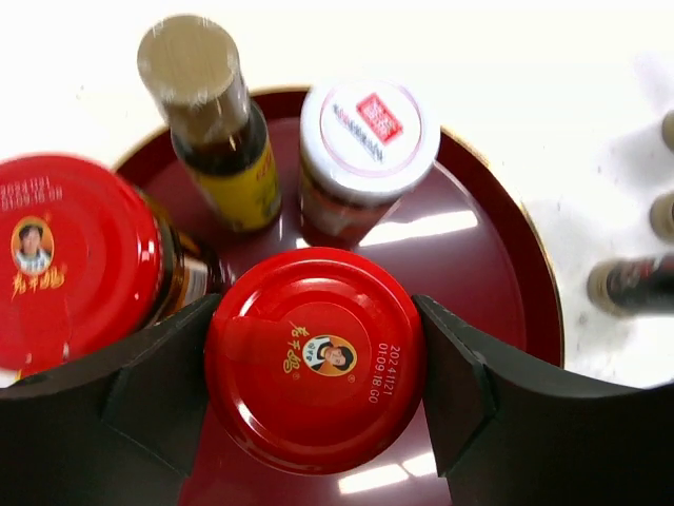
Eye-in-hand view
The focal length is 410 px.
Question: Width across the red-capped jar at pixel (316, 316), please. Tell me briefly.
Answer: roughly 2.5 inches

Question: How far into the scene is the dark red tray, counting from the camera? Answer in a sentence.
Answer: It's roughly 10.8 inches from the lens.

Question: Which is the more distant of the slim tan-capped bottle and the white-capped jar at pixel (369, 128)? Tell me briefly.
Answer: The white-capped jar.

